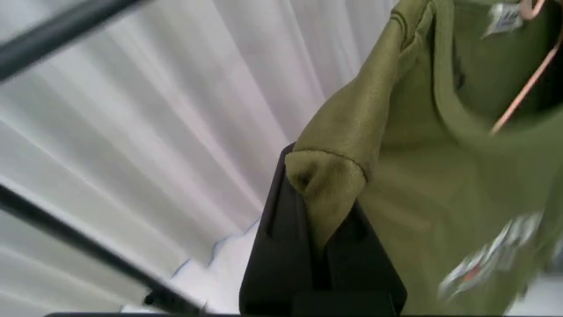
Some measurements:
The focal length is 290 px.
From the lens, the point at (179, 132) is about 40 inches away.
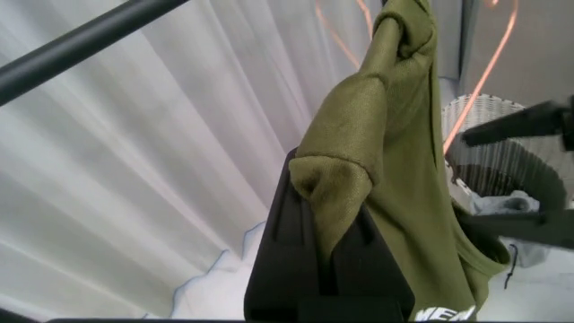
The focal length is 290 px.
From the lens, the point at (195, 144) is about 42 inches away.
